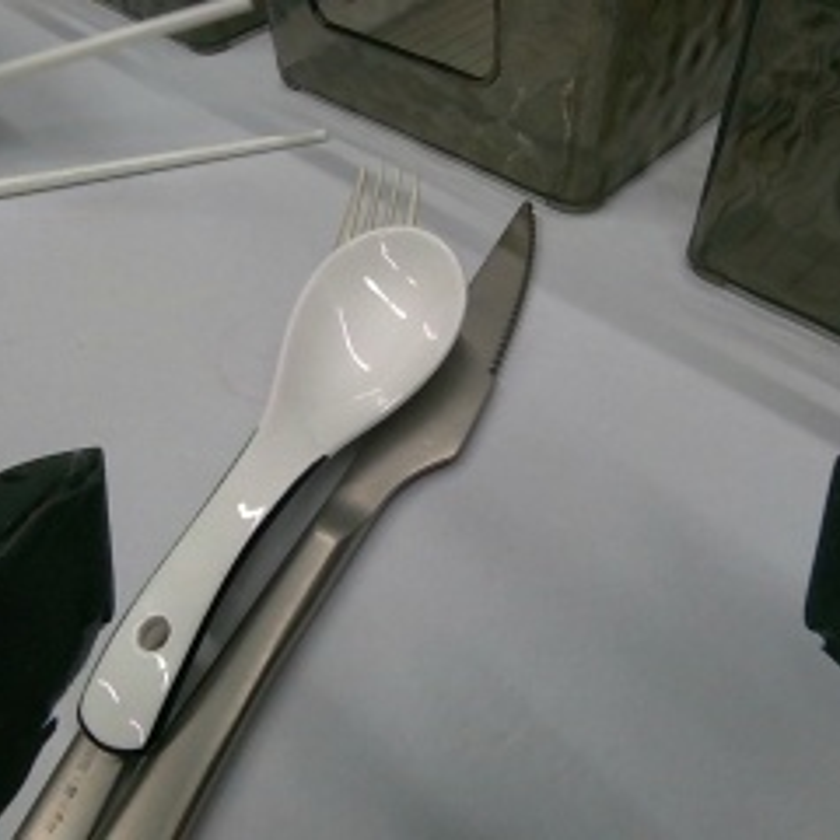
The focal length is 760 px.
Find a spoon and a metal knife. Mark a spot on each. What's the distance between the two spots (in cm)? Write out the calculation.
Spoon: pixel (379, 309), depth ≈ 18.8 cm
Metal knife: pixel (414, 446), depth ≈ 17.9 cm
Offset across the image ≈ 3.4 cm
Depth offset = 18.8 - 17.9 = 0.9 cm
Straight-line distance = √(offset across the image² + depth offset²) = √(3.4² + 0.9²) = 3.5 cm
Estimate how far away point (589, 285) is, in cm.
20.9
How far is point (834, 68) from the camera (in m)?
0.154
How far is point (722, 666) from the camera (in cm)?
13.9
